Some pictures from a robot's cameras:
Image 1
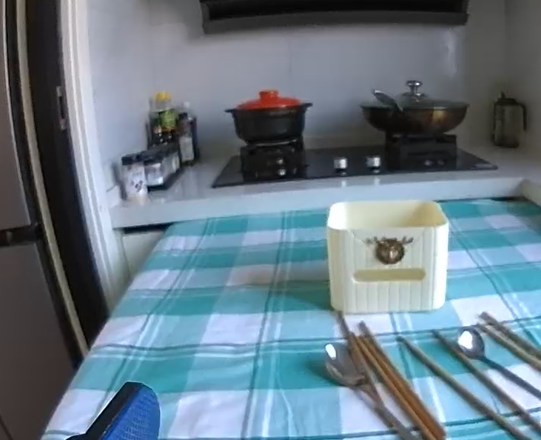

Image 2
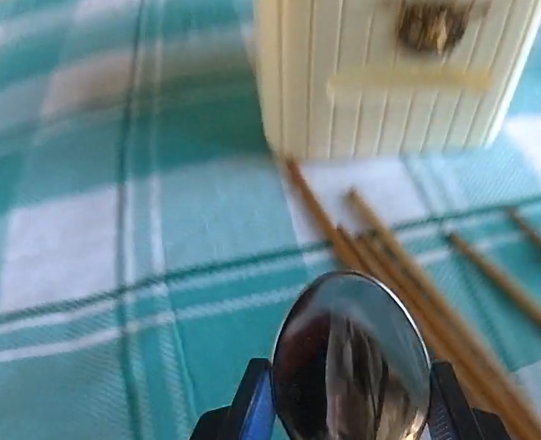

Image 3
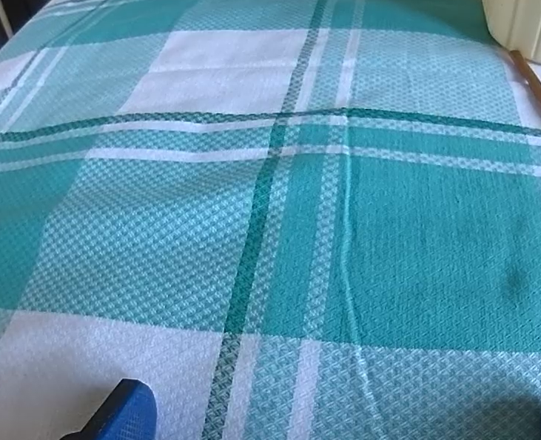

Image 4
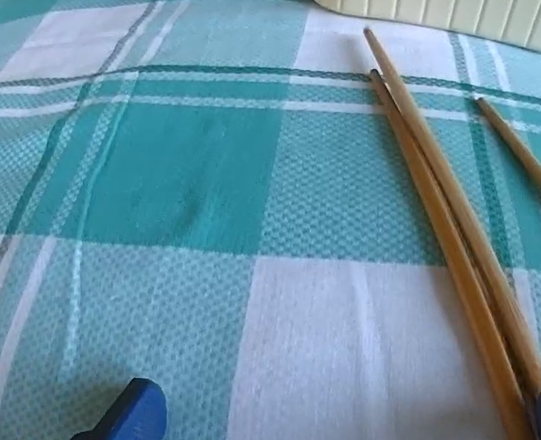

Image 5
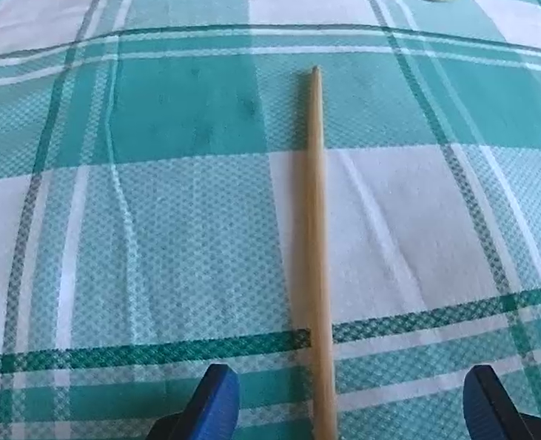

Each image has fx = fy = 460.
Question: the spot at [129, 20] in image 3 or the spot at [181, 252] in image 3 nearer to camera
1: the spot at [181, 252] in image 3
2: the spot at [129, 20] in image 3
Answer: 1

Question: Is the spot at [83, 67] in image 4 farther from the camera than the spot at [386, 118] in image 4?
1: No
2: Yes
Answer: 2

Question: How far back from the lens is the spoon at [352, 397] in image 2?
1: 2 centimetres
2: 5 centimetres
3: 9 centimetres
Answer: 3

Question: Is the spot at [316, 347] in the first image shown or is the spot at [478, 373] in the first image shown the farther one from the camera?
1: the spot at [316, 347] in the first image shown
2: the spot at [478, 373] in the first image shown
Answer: 1

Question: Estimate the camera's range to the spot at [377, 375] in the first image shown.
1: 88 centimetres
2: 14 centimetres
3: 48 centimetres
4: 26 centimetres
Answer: 3

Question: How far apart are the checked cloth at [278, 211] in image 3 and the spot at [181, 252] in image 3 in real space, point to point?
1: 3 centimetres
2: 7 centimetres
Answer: 1

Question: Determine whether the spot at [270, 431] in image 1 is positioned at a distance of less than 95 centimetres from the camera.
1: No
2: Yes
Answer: 2

